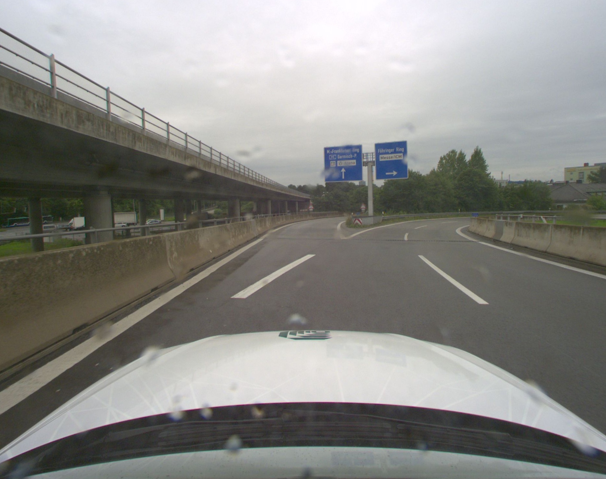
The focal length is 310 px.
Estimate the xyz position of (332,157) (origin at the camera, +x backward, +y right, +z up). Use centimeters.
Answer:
(-3807, 362, 1004)

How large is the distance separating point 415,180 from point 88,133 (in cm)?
4870

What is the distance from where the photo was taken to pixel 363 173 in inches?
1462

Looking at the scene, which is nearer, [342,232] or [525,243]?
[525,243]

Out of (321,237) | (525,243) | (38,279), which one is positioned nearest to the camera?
(38,279)

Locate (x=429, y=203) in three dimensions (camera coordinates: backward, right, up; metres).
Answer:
(-52.11, 21.04, 6.02)

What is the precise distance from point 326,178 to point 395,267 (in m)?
31.3

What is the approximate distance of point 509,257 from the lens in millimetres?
10466

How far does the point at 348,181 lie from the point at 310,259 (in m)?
29.4

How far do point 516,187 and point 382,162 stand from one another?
138 feet

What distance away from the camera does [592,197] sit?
218 feet

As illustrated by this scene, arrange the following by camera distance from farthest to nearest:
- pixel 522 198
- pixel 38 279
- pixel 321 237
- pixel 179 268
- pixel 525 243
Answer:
1. pixel 522 198
2. pixel 321 237
3. pixel 525 243
4. pixel 179 268
5. pixel 38 279

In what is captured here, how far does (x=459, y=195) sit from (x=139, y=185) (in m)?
55.3

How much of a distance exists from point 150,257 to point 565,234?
1221 cm

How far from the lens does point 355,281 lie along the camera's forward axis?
6.98 metres

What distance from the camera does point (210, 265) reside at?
932 cm

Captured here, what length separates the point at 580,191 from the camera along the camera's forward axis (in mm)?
77350

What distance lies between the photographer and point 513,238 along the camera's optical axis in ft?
46.2

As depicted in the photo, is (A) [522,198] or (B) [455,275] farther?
(A) [522,198]

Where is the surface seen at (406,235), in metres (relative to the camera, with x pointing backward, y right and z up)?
(-19.93, 6.54, 0.27)

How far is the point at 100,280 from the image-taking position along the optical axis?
4697 millimetres

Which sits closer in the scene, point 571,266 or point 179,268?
point 179,268

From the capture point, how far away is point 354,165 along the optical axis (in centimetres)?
3744
